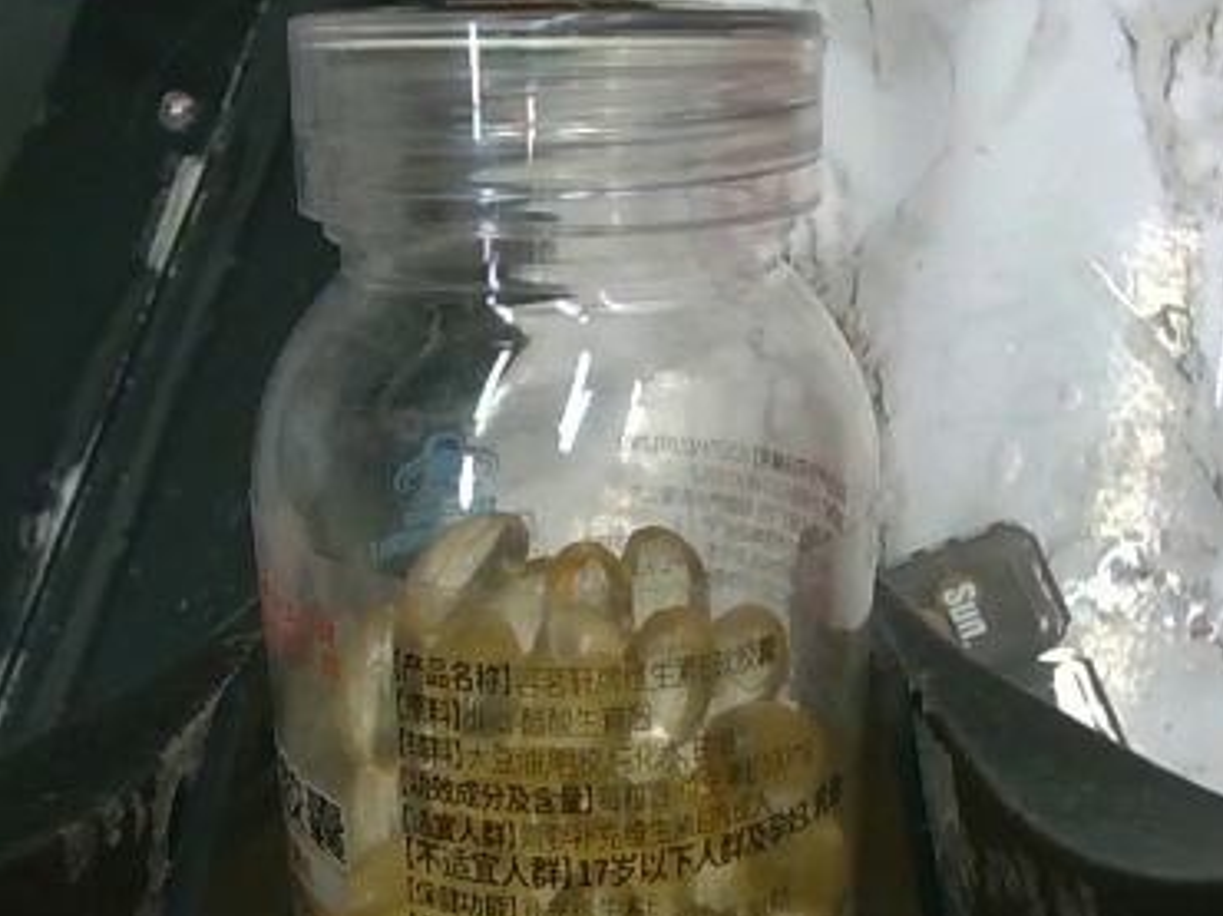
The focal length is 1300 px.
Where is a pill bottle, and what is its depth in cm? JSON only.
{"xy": [570, 467], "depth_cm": 9.0}
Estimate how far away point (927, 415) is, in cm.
31.2
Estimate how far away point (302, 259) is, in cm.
35.8
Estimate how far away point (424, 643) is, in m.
0.09
